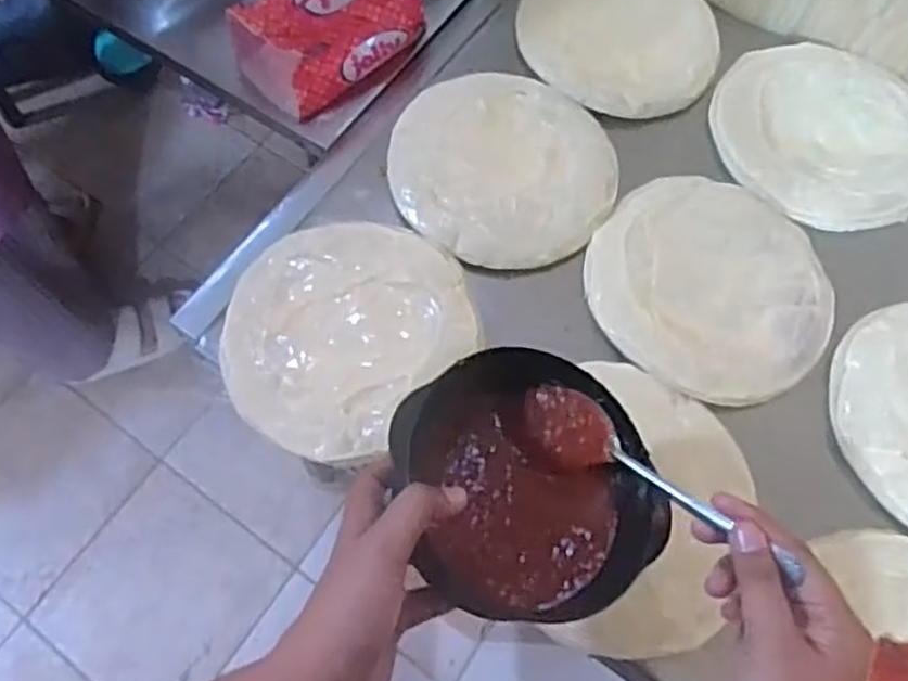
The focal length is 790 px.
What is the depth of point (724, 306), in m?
0.658
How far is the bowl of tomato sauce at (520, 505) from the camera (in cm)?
43.8
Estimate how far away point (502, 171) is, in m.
0.714
